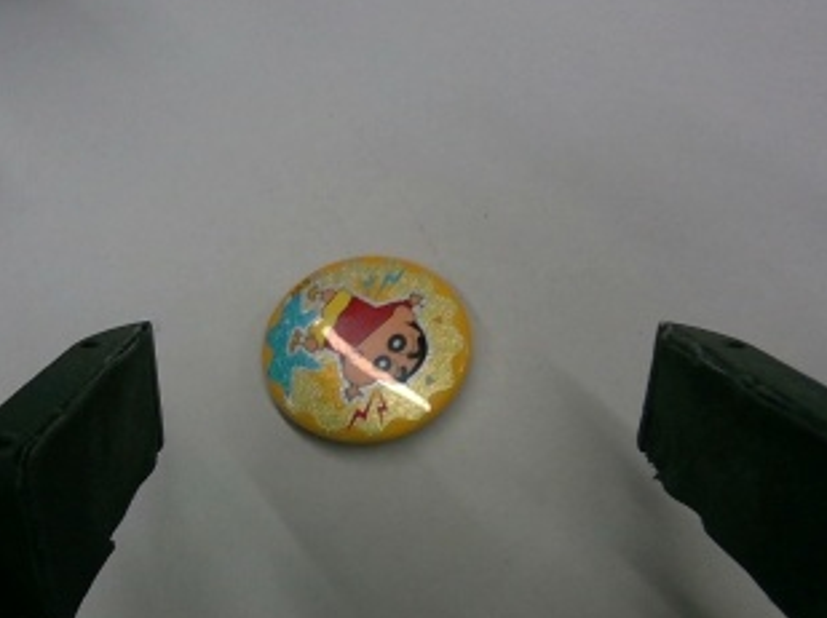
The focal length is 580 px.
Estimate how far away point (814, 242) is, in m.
0.12
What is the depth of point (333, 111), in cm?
16.2
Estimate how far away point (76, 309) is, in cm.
14.0
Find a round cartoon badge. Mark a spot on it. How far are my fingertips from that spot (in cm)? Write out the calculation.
Where the fingertips would meet: pixel (393, 343), depth ≈ 11.2 cm
Round cartoon badge: pixel (365, 354), depth ≈ 11.7 cm
Forward = object depth - fingertip depth = 11.7 - 11.2 = 0.5 cm
Right of the fingertips ≈ -0.5 cm
Down from the fingertips ≈ 0.2 cm
Distance = sqrt(forward^2 + right^2 + down^2) = sqrt(0.5^2 + (-0.5)^2 + 0.2^2) = 0.7 cm
